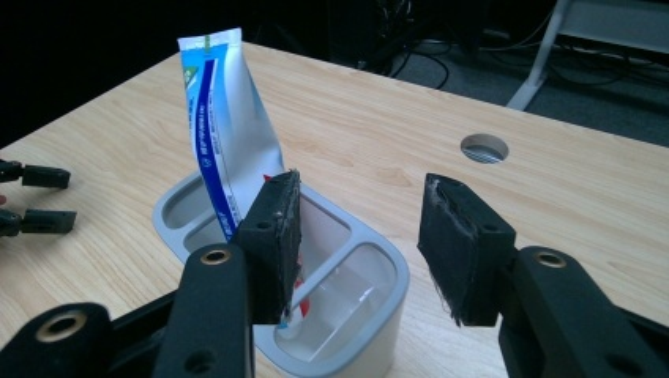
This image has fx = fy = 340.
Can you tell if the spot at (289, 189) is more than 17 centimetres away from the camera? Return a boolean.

False

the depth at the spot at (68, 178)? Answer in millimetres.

Depth: 390 millimetres.

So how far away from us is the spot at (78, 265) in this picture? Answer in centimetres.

Roughly 31.9 centimetres.

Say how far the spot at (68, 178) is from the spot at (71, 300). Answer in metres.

I get 0.163 metres.

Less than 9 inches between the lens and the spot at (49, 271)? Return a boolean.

False

